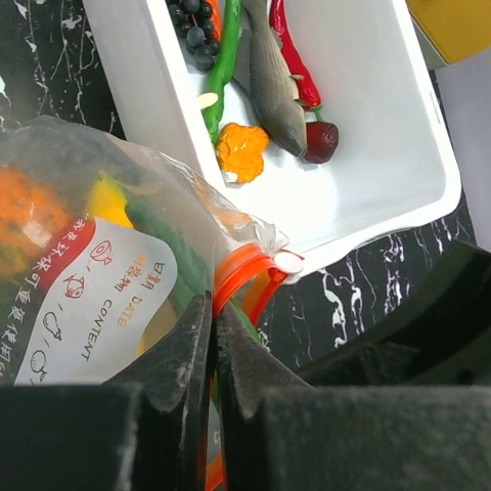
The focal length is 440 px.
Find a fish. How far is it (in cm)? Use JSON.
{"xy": [264, 79], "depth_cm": 49.1}
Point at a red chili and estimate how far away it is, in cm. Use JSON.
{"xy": [309, 96], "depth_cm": 52.5}
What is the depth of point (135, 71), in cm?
33.5
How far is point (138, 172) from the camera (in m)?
0.192
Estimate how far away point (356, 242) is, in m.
0.356
